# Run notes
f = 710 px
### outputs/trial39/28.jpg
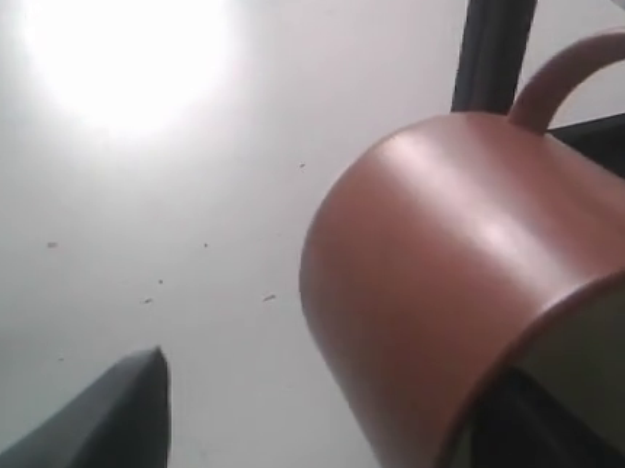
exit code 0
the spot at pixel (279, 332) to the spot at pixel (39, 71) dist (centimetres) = 36.9
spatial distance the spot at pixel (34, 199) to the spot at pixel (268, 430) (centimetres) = 25.5
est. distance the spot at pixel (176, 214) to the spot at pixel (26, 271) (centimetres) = 10.1
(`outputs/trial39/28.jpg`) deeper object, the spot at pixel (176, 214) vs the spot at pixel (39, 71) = spot at pixel (39, 71)
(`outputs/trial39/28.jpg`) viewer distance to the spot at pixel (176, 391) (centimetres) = 39.3
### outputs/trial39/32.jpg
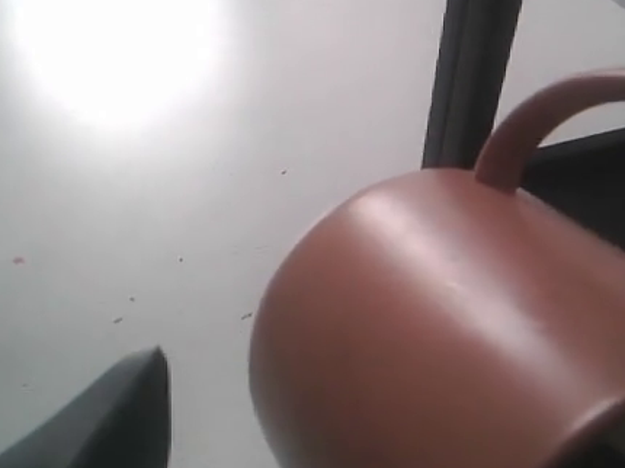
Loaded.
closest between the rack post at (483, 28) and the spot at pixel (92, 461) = spot at pixel (92, 461)
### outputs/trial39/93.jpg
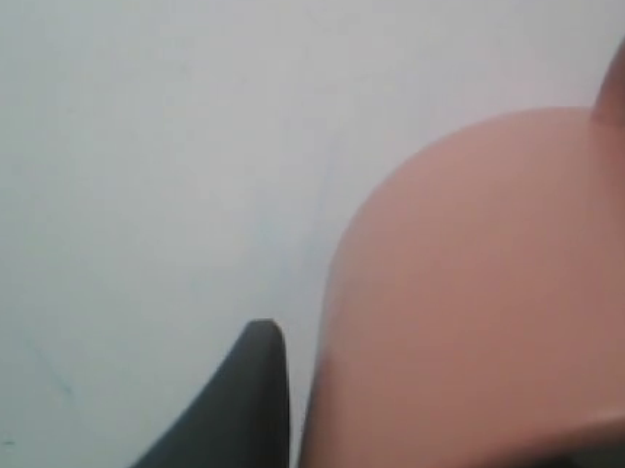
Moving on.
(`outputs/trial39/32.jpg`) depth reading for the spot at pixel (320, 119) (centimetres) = 55.1
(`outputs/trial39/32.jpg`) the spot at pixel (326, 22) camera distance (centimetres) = 65.6
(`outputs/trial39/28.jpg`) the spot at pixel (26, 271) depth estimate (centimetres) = 46.2
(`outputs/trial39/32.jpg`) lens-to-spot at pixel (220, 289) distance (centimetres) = 43.3
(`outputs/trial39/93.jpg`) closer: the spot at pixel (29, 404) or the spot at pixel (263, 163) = spot at pixel (263, 163)
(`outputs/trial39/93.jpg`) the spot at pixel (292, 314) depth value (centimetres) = 14.8
